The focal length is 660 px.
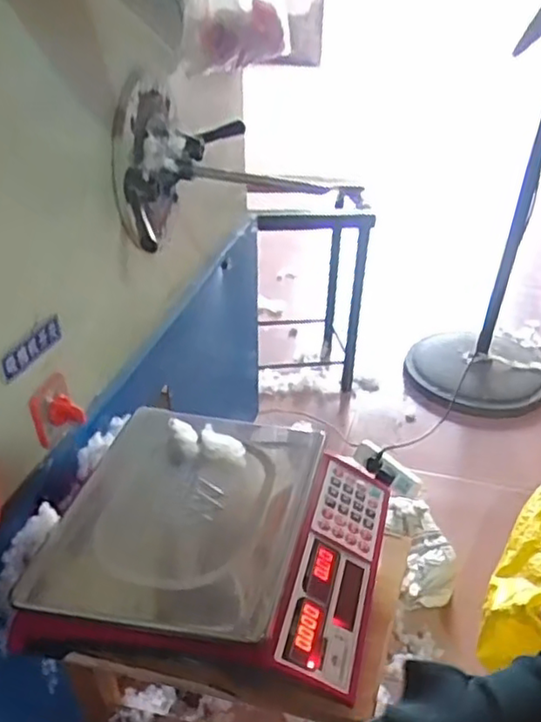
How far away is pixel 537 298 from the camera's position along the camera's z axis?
90.44 inches

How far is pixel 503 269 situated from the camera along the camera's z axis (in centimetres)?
201.4

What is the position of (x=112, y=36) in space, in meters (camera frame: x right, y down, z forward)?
(-0.141, -0.295, 0.735)

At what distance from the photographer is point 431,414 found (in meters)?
1.706

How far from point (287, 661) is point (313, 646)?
33 millimetres

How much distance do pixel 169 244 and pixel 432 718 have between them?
0.767 metres

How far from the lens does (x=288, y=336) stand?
200.4 centimetres

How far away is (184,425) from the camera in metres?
0.744

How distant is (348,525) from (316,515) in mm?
39

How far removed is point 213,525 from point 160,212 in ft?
1.315

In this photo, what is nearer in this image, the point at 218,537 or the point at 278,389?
the point at 218,537

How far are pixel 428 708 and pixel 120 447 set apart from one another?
1.717ft

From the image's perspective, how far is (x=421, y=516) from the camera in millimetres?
1256

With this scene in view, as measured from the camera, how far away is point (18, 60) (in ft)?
2.071

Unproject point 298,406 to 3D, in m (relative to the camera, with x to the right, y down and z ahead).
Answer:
(0.081, 0.130, 1.705)

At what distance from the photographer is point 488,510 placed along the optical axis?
141.3 centimetres

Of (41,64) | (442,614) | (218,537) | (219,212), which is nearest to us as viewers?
(41,64)

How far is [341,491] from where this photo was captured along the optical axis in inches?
28.79

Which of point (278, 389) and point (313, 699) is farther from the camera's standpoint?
point (278, 389)

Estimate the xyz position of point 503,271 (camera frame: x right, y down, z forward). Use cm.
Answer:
(72.1, -25.6, 201.7)

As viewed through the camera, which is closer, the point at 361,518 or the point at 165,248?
the point at 361,518

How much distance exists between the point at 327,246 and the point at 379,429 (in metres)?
0.747

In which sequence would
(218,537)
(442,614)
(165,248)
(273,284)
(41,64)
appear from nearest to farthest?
(41,64)
(218,537)
(165,248)
(442,614)
(273,284)
